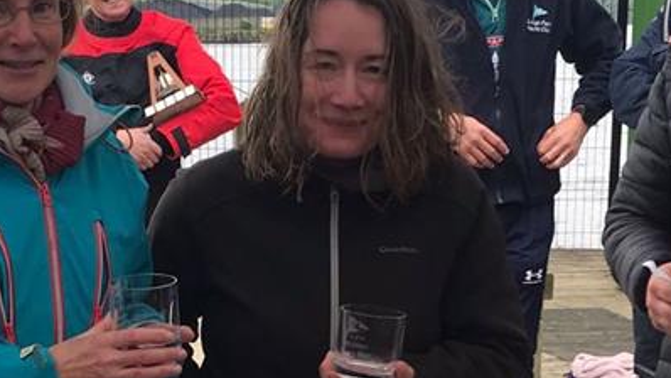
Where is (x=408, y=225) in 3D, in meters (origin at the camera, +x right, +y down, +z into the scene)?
(0.13, 0.06, 2.18)

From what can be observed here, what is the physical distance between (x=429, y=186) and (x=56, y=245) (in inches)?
27.1

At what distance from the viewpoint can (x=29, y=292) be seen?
1870 mm

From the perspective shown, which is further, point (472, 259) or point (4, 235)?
point (472, 259)

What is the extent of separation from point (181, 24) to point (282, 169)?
306 centimetres

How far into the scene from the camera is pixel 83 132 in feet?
6.64

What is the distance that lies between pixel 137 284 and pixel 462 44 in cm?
244

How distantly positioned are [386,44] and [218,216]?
422 mm

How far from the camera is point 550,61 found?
4325 mm

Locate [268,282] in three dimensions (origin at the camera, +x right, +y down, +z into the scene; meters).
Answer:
(-0.12, 0.16, 2.13)

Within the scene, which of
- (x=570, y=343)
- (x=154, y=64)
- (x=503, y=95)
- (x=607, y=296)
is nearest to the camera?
(x=503, y=95)

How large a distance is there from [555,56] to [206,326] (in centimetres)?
250

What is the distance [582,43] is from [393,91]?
8.01ft

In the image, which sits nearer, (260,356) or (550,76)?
(260,356)

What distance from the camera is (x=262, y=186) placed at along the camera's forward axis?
85.7 inches

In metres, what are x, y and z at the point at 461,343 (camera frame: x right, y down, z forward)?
(0.22, 0.28, 2.20)

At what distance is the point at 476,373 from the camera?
2153 mm

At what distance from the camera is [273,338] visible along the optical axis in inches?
83.5

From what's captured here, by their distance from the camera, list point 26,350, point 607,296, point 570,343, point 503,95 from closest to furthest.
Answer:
point 26,350
point 503,95
point 570,343
point 607,296

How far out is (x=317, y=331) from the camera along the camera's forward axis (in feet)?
6.95

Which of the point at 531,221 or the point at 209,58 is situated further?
the point at 209,58

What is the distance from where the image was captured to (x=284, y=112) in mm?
2163

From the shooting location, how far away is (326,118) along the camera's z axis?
215 cm
